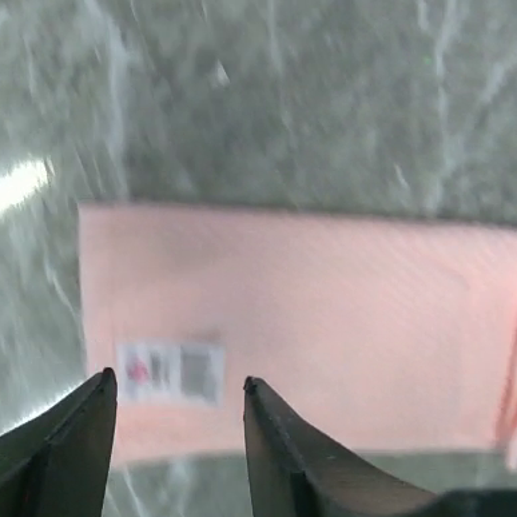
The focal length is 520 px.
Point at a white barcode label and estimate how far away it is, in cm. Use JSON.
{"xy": [158, 373], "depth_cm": 25.1}
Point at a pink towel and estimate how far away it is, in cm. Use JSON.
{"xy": [396, 330], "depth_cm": 26.8}
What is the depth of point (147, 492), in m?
0.268
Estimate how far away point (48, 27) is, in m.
0.202
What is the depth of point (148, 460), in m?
0.263
